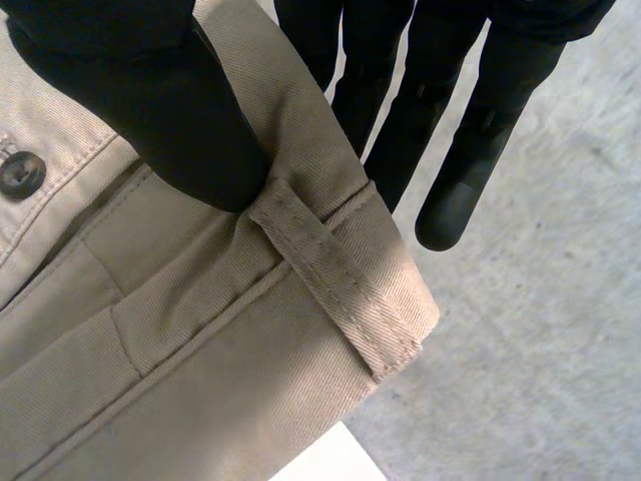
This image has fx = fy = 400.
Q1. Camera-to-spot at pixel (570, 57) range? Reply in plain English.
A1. The spot at pixel (570, 57) is at a depth of 53.8 cm.

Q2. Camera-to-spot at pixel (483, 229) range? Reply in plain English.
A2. The spot at pixel (483, 229) is at a depth of 58.8 cm.

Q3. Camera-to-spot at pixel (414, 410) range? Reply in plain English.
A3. The spot at pixel (414, 410) is at a depth of 63.7 cm.

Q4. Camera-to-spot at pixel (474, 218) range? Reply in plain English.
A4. The spot at pixel (474, 218) is at a depth of 59.2 cm.

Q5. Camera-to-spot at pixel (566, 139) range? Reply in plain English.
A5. The spot at pixel (566, 139) is at a depth of 54.5 cm.

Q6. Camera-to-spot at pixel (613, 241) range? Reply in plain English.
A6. The spot at pixel (613, 241) is at a depth of 53.1 cm.

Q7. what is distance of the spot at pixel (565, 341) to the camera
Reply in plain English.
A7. From the viewpoint of this photo, the spot at pixel (565, 341) is 55.6 cm away.

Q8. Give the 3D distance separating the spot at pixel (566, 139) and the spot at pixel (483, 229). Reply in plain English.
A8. The distance of the spot at pixel (566, 139) from the spot at pixel (483, 229) is about 16.5 cm.

